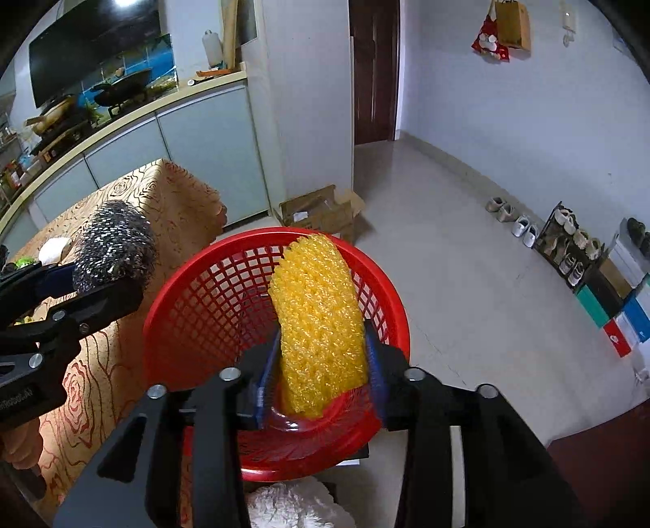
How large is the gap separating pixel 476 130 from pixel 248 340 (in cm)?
184.9

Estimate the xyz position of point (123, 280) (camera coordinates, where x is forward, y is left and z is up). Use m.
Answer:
(0.086, 0.090, -0.006)

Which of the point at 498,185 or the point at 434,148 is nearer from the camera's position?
the point at 498,185

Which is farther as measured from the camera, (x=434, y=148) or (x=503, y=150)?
(x=434, y=148)

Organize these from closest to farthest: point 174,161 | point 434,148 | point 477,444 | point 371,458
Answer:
point 477,444, point 371,458, point 174,161, point 434,148

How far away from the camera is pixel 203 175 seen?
958mm

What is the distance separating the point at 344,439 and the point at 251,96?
3.468 ft

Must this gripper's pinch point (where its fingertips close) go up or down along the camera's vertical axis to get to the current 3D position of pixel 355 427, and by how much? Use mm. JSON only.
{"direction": "down", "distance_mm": 57}

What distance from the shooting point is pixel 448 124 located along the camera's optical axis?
58.49 inches

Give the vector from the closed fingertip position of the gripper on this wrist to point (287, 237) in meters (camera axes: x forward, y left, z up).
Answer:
(0.098, 0.033, 0.064)

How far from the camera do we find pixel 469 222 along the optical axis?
4.035ft

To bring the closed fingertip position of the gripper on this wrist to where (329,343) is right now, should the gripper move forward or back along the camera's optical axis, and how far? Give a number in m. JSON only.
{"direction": "back", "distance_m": 0.037}

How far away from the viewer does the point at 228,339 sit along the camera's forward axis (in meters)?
0.26

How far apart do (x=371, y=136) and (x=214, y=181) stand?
149.6cm

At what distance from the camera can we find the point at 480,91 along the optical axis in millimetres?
1083

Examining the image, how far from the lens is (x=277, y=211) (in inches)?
45.99

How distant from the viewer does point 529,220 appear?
1127mm

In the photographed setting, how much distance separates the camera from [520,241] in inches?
43.85

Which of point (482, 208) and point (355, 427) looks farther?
point (482, 208)

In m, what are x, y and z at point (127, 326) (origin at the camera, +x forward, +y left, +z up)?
(0.172, 0.178, -0.054)

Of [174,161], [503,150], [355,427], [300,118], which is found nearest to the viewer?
[355,427]

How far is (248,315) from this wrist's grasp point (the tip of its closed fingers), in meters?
0.17

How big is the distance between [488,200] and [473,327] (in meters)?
1.02

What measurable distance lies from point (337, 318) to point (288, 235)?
141mm

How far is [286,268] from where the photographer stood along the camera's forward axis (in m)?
0.12

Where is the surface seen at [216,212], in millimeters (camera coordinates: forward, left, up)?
(577, 267, 137)

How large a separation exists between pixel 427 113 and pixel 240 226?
1666mm
